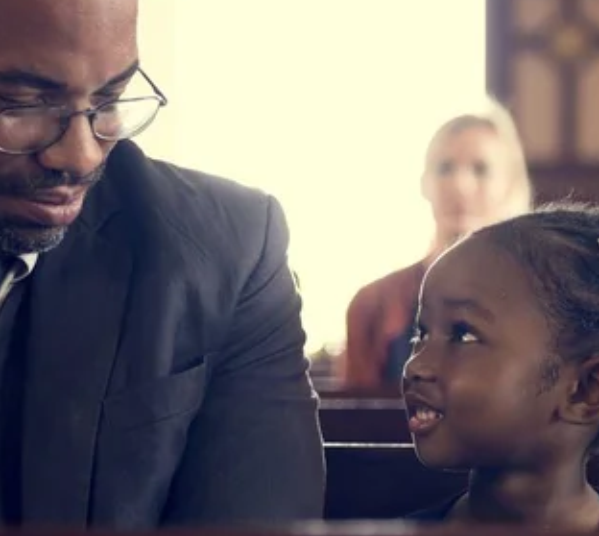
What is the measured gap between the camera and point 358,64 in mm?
10002

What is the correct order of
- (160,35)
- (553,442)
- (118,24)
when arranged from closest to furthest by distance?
(118,24)
(553,442)
(160,35)

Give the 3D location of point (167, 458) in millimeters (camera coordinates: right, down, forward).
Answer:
(-130, 188, 1707)

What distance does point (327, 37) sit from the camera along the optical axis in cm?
993

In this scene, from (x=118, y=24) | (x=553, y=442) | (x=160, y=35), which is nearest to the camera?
(x=118, y=24)

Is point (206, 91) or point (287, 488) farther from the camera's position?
point (206, 91)

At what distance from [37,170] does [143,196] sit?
18cm

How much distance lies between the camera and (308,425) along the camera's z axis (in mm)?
1775

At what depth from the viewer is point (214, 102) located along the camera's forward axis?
1007 cm

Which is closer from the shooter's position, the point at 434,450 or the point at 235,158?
the point at 434,450

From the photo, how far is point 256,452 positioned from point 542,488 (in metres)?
0.45

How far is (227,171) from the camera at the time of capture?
10.1 metres

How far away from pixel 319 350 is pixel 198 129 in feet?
6.24

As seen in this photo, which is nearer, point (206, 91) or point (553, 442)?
point (553, 442)

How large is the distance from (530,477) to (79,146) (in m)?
0.70

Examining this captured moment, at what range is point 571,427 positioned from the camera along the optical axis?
6.67ft

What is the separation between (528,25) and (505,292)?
27.3ft

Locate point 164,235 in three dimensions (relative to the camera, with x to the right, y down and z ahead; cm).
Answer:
(-14, -3, 179)

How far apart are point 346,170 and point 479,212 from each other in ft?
16.7

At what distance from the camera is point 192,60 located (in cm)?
1001

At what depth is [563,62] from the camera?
10.2 metres

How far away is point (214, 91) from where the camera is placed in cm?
1005

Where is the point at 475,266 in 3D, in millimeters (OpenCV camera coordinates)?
(207, -2, 2061)
